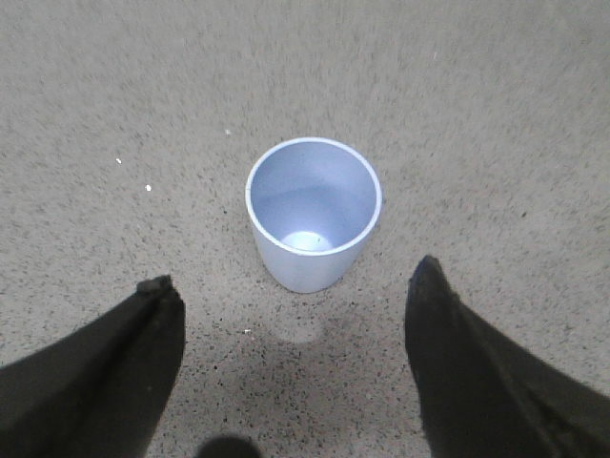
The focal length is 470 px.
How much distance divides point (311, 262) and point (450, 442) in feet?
0.57

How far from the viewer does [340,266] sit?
28.4cm

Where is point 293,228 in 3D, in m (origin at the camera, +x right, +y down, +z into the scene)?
(-0.010, 0.016, 0.361)

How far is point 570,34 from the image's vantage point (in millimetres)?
504

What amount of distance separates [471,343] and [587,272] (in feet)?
1.11

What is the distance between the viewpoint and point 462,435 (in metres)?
0.09

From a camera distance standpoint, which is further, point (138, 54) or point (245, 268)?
point (138, 54)

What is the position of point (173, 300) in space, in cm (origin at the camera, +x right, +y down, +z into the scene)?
(-2.9, 2.0, 10.4)

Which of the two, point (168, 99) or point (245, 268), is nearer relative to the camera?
point (245, 268)

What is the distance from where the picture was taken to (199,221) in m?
0.37

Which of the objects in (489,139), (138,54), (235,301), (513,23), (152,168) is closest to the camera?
(235,301)

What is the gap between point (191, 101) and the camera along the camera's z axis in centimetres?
43.4

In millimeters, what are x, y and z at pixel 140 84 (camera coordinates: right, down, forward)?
(-155, -116, 442)

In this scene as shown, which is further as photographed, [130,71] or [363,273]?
[130,71]

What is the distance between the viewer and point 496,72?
1.545 feet

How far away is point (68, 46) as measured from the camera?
18.19 inches

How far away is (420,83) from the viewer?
1.505ft

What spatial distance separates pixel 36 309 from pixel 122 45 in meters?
0.27

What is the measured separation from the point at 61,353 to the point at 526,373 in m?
0.07

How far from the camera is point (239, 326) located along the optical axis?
13.16 inches

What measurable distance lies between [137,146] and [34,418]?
1.220ft

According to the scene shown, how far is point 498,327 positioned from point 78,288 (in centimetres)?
30.6

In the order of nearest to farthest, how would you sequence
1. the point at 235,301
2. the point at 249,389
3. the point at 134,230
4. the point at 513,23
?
the point at 249,389 < the point at 235,301 < the point at 134,230 < the point at 513,23
